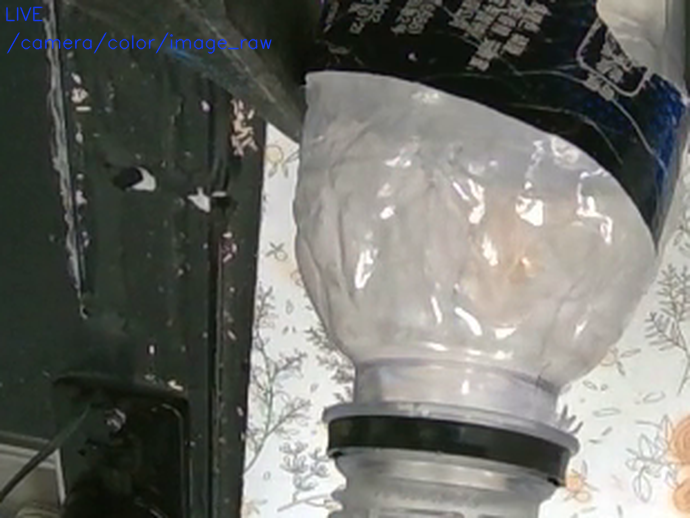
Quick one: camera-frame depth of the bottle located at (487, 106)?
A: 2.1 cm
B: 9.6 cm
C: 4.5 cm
B
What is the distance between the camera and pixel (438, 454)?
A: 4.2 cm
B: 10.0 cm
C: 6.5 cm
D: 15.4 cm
B
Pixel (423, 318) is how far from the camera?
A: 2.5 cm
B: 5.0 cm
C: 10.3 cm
C
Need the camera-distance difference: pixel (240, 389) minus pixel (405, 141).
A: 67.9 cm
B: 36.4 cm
B
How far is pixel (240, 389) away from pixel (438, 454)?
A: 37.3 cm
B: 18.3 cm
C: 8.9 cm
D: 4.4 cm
A
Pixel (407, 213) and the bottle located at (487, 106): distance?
1.6 cm
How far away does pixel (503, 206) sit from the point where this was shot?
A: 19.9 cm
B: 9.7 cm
B
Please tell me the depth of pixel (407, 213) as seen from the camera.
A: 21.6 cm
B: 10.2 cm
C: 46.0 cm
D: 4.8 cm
B
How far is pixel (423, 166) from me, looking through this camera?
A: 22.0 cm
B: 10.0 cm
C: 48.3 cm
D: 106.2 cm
B
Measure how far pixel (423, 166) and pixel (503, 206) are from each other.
1.0 cm
